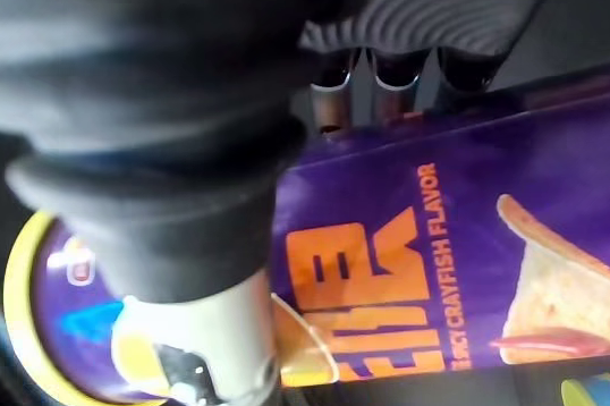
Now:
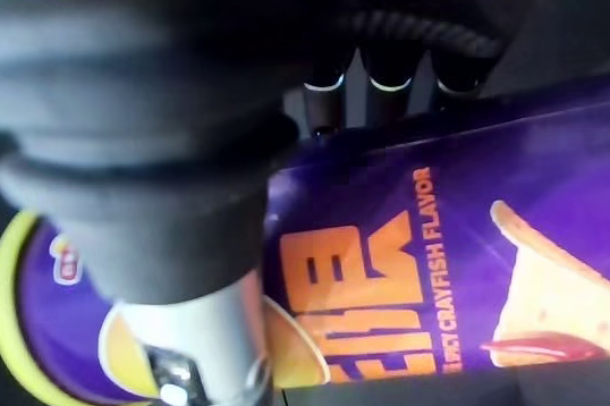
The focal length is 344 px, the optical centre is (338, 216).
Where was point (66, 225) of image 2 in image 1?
on the gripper
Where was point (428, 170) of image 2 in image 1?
moved
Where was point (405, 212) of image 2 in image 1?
moved
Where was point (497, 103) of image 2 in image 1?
on the gripper
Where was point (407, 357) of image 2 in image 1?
moved
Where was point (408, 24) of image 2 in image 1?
on the gripper
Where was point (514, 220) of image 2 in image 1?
moved
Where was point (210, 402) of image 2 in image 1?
on the gripper
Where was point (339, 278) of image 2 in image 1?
moved
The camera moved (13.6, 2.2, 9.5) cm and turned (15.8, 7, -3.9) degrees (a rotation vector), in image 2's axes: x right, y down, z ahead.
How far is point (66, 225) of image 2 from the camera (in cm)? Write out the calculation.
Match in image 1: it moves with the camera, so can't triangulate
Depth ≈ 5.3 cm
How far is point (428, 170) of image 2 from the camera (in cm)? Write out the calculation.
Match in image 1: it moved, so can't triangulate
Depth ≈ 8.4 cm
